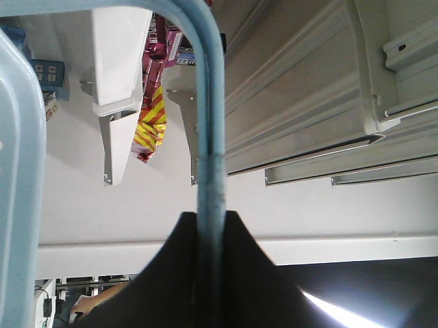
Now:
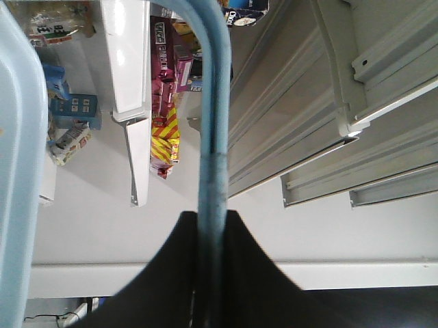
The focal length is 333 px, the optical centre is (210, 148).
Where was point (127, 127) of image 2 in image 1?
[111, 122]
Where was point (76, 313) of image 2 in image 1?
[44, 289]
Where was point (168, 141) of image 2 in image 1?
[154, 126]
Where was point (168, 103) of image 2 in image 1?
[155, 83]
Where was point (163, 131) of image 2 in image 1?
[147, 115]
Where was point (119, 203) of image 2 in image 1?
[91, 180]
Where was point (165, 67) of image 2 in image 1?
[155, 40]
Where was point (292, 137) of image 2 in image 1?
[294, 124]
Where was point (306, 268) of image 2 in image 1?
[284, 245]
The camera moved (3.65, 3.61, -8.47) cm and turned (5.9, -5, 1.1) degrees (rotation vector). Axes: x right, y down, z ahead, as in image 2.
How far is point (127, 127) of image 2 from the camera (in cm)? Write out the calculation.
In image 1: (111, 122)
Lens distortion: small
Corrected for the turn = (111, 122) rotated by (-5.9, 5, -1.1) degrees = (142, 158)
Disparity in y = 158 - 127 = 31 px
Pixels from centre = 158 - 148 = 10 px
Depth = (focal length × move down - pixels from centre × move ahead) / disparity = (333 × 3.61 - 10 × (-8.47)) / 31 = (1202.13 - (-84.7)) / 31 = 1286.83 / 31 = 41.5 cm
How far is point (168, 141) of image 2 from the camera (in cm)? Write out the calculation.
In image 1: (154, 126)
Lens distortion: small
Corrected for the turn = (154, 126) rotated by (-5.9, 5, -1.1) degrees = (184, 161)
Disparity in y = 161 - 141 = 20 px
Pixels from centre = 161 - 148 = 13 px
Depth = (focal length × move down - pixels from centre × move ahead) / disparity = (333 × 3.61 - 13 × (-8.47)) / 20 = (1202.13 - (-110.11)) / 20 = 1312.24 / 20 = 65.6 cm
